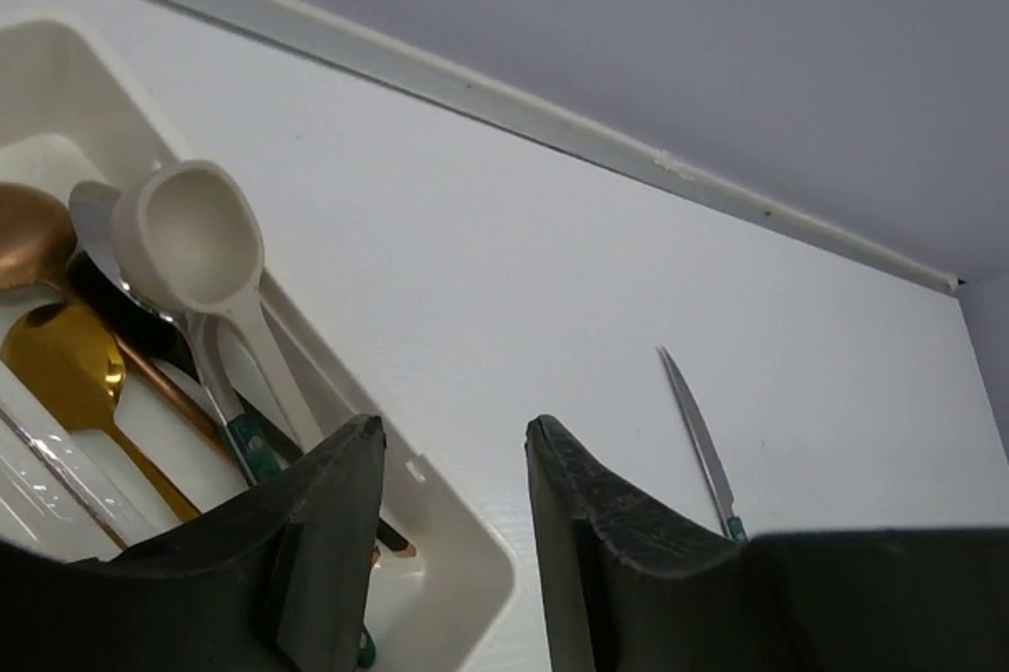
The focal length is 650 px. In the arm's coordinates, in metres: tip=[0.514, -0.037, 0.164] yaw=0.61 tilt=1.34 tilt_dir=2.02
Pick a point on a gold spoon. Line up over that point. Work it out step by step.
Gold spoon: pixel (60, 350)
Going straight down, the gripper lands at: (268, 516)
Error right in the image ≈ -0.084 m
Error up in the image ≈ 0.047 m
Image right, in the arm's axes = (cos(yaw), sin(yaw)) = (cos(0.61), sin(0.61)) = (0.820, 0.573)
Image up, in the arm's axes = (-sin(yaw), cos(yaw)) = (-0.573, 0.820)
Move = error right * image right + error up * image up = -0.084 * (0.820, 0.573) + 0.047 * (-0.573, 0.820) = (-0.096, -0.010) m
Target = tip + move = (0.514, -0.037) + (-0.096, -0.010) = (0.418, -0.047) m
Distance to move = sqrt((-0.096)^2 + (-0.010)^2) = 0.097 m
Lined up to begin with (within 0.02 m)? 0.097 >= 0.02, so no
